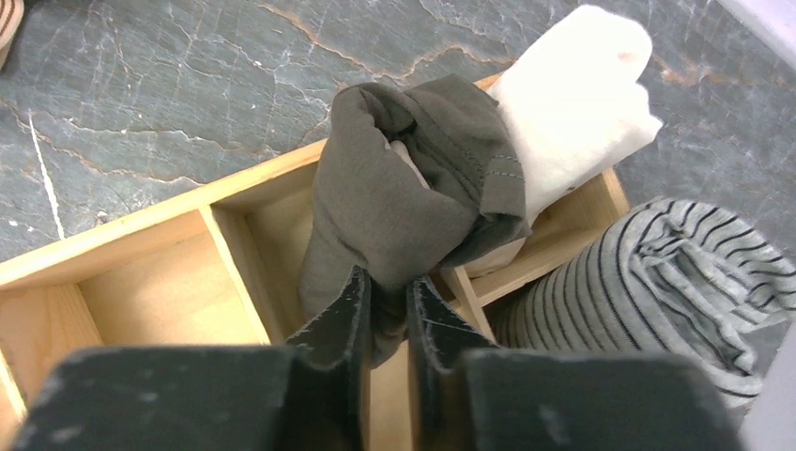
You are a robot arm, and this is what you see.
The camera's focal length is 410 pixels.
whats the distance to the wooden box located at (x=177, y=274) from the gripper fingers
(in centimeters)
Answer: approximately 10.7 cm
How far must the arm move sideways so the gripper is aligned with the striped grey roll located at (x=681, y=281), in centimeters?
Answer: right by 10.1 cm
